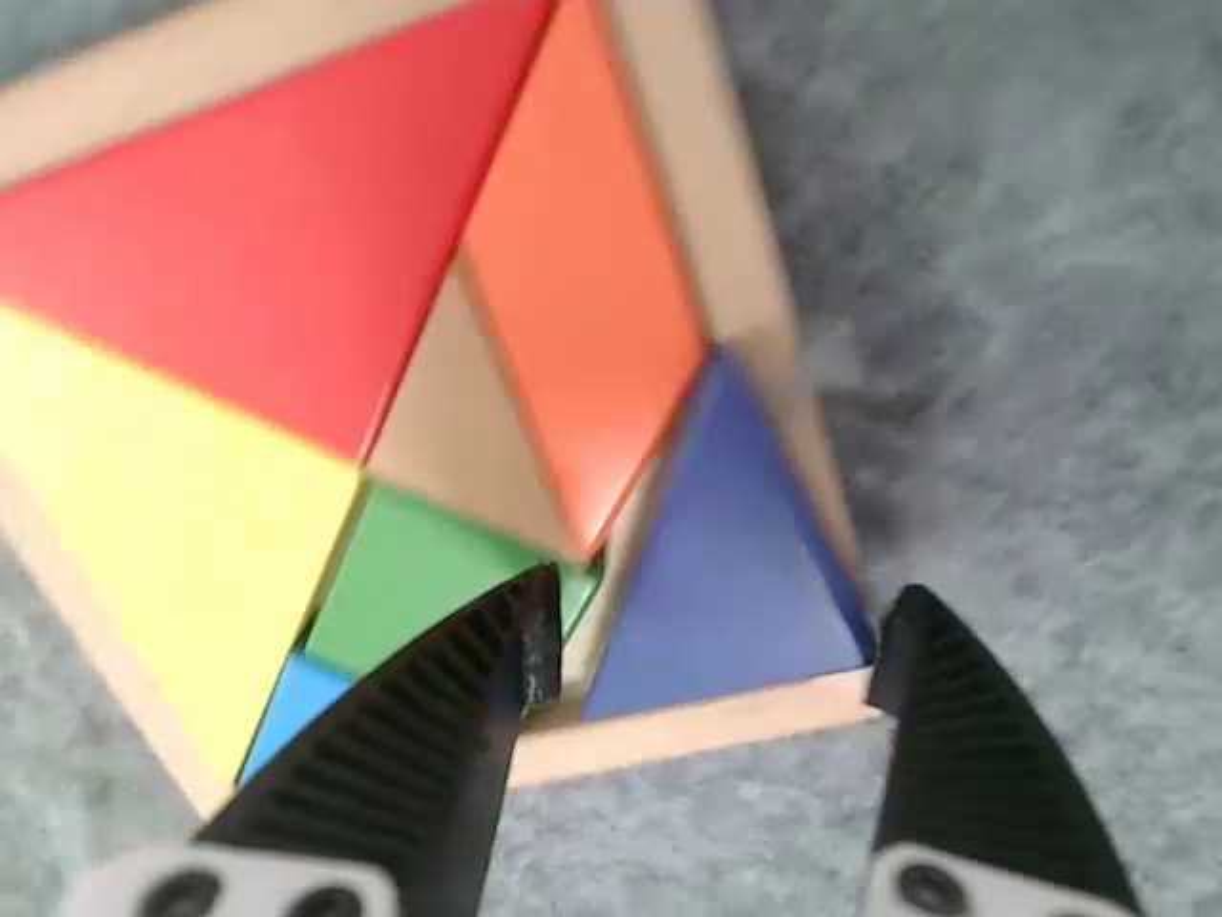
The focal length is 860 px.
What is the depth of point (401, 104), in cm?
10.4
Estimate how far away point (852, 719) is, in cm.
13.5
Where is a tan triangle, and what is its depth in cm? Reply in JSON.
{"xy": [455, 447], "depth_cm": 12.3}
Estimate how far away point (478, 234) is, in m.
0.110
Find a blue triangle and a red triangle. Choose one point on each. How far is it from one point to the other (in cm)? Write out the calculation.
Blue triangle: pixel (739, 600), depth ≈ 12.4 cm
Red triangle: pixel (260, 247), depth ≈ 11.3 cm
Difference across the image ≈ 8.0 cm
Depth difference = 12.4 - 11.3 = 1.1 cm
Distance = √(difference across the image² + depth difference²) = √(8.0² + 1.1²) = 8.1 cm
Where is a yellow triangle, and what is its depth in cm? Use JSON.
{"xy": [197, 516], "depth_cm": 13.3}
